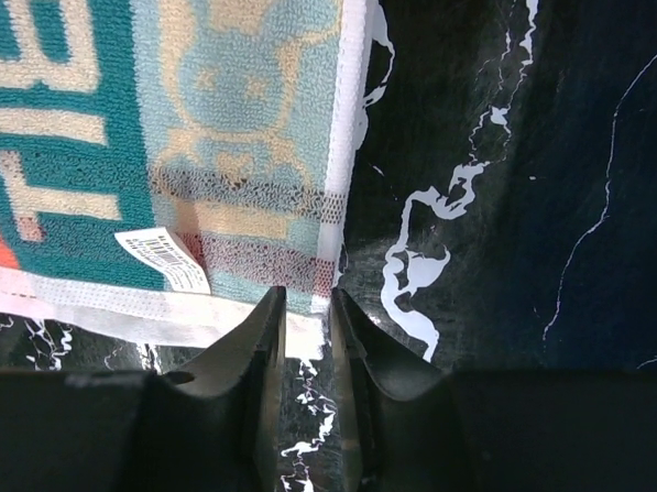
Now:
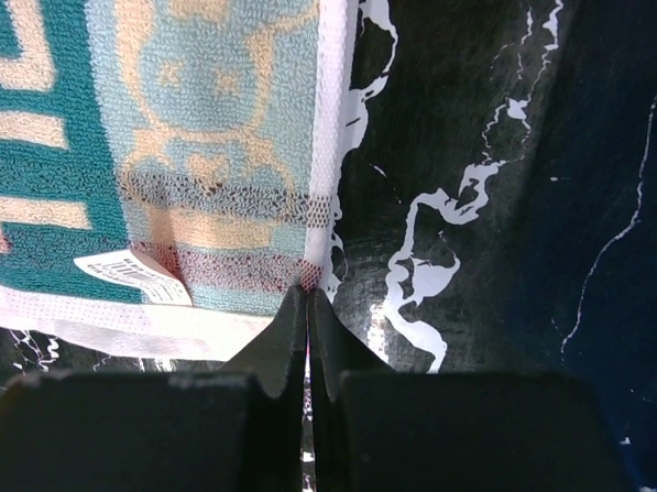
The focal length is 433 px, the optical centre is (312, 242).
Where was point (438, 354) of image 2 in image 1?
[431, 343]
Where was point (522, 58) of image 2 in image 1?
[502, 72]
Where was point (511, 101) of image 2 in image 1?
[493, 109]
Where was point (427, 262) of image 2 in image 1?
[420, 254]
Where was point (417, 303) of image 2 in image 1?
[411, 293]
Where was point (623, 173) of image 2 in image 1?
[592, 173]
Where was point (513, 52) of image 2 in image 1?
[494, 66]
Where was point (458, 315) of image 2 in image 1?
[449, 305]
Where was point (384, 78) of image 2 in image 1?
[383, 88]
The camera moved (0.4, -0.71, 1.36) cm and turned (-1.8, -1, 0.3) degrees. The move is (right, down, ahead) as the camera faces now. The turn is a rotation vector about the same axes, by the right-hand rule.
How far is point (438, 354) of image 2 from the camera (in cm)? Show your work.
Match in image 1: (431, 343)
Lens distortion: small
With the camera's turn undone = (431, 343) rotated by (1.8, 1, -0.3) degrees = (439, 329)
Disparity in y = 329 - 354 = -25 px
Pixels from centre = 329 - 242 = 87 px
Depth = (focal length × move down - pixels from centre × move ahead) / disparity = (433 × (-0.71) - 87 × 1.36) / (-25) = (-307.43 - 118.32) / (-25) = -425.75 / (-25) = 17.0 cm
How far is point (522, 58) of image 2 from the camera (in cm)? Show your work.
Match in image 1: (502, 72)
Lens distortion: small
With the camera's turn undone = (502, 72) rotated by (1.8, 1, -0.3) degrees = (513, 54)
Disparity in x = 513 - 522 = -9 px, too small to triangulate
Estimated depth ≈ 10.4 cm
